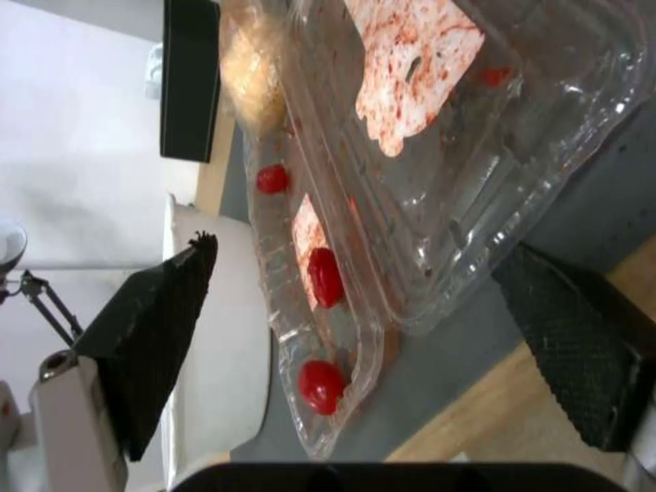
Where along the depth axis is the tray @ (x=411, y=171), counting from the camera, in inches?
Approximately 6.2 inches.

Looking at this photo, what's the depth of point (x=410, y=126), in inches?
Approximately 5.4 inches.

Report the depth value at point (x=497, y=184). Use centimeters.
Approximately 12.1 centimeters.

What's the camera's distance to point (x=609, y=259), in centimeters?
Approximately 9.3 centimeters.

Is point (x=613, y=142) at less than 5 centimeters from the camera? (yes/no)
No.

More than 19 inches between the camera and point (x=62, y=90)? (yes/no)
Yes.

